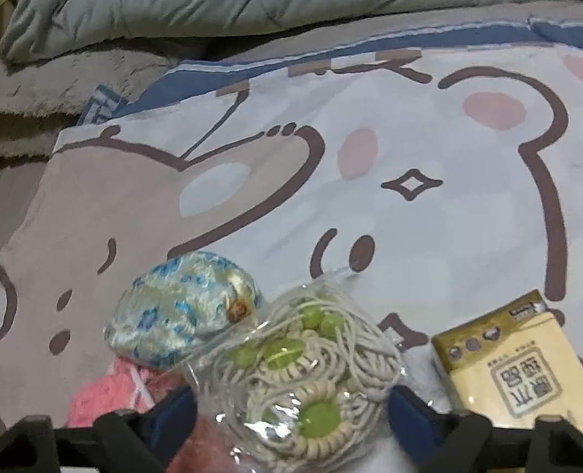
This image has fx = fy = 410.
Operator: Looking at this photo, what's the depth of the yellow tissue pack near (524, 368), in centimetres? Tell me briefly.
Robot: In this image, the depth of the yellow tissue pack near (524, 368) is roughly 13.2 cm.
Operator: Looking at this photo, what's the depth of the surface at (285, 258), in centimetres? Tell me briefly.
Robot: In this image, the depth of the surface at (285, 258) is roughly 24.3 cm.
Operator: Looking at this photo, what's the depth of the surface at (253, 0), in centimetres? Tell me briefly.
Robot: In this image, the depth of the surface at (253, 0) is roughly 46.8 cm.
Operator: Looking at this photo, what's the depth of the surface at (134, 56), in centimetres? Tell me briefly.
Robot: In this image, the depth of the surface at (134, 56) is roughly 52.2 cm.
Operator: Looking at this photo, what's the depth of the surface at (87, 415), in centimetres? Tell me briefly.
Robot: In this image, the depth of the surface at (87, 415) is roughly 17.3 cm.
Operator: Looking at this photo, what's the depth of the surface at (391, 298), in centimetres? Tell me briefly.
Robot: In this image, the depth of the surface at (391, 298) is roughly 20.0 cm.
